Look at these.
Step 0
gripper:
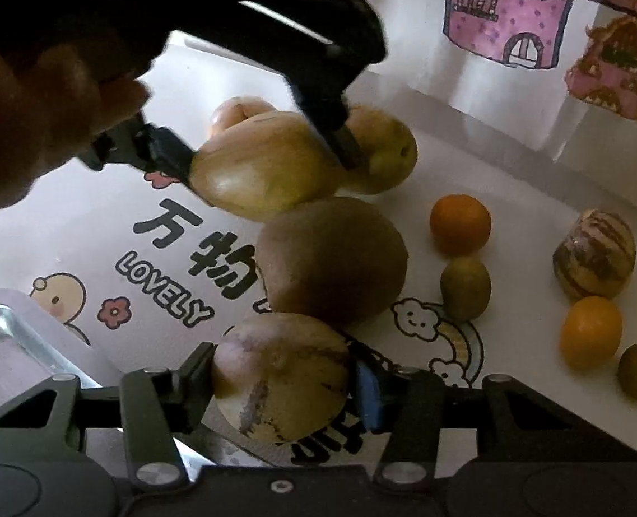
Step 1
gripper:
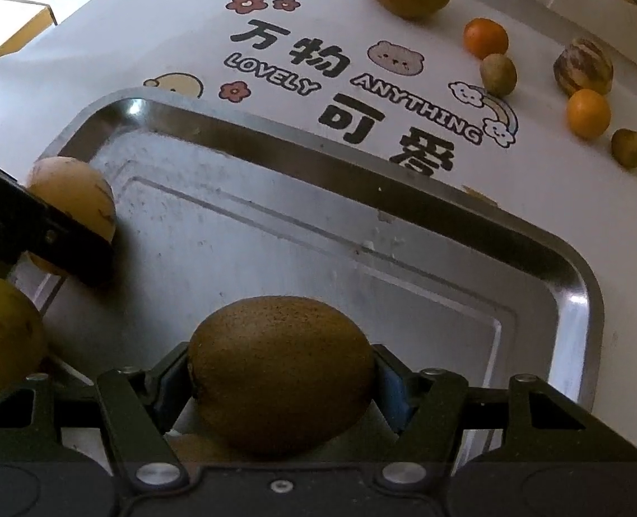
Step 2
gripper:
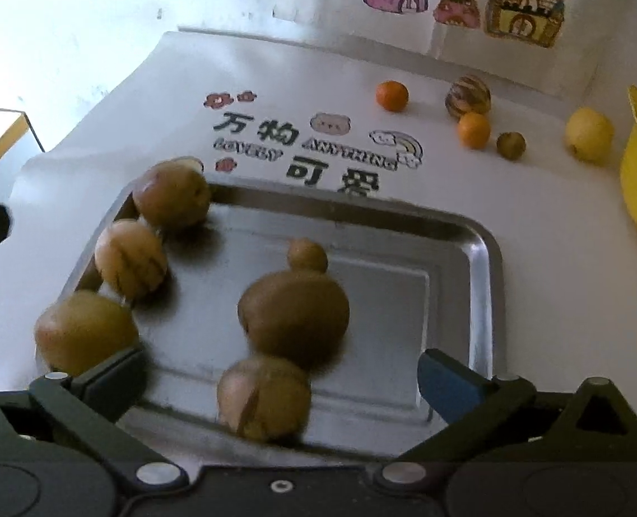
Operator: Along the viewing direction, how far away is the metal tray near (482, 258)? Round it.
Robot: It's 30 cm away.
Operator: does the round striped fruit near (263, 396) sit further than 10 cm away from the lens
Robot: yes
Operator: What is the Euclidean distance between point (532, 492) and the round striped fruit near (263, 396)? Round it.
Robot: Around 17 cm.
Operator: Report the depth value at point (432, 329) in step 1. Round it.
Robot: It's about 18 cm away.
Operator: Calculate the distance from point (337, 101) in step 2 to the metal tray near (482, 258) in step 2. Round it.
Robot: Just about 23 cm.
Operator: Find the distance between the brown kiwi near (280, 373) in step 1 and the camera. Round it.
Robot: Estimated at 11 cm.
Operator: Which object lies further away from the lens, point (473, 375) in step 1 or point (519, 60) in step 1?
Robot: point (519, 60) in step 1
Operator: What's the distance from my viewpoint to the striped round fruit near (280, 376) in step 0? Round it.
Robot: 11 cm from the camera.
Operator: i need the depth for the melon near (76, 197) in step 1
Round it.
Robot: Approximately 15 cm.
